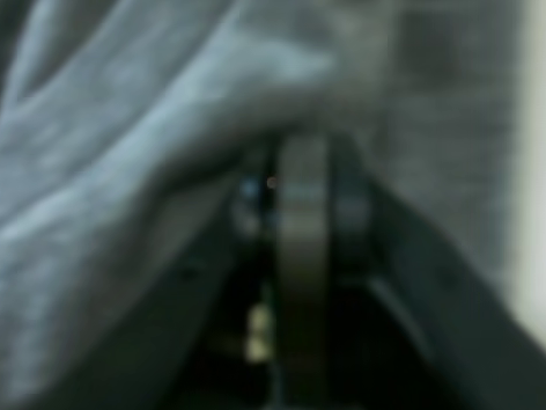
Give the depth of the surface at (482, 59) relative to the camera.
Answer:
Approx. 14.2cm
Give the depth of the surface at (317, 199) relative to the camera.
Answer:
Approx. 9.3cm
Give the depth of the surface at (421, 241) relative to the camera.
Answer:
Approx. 8.9cm
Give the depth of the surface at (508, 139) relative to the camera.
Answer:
Approx. 14.2cm
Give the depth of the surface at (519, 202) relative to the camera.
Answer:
Approx. 14.3cm
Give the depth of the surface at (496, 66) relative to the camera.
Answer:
Approx. 14.2cm
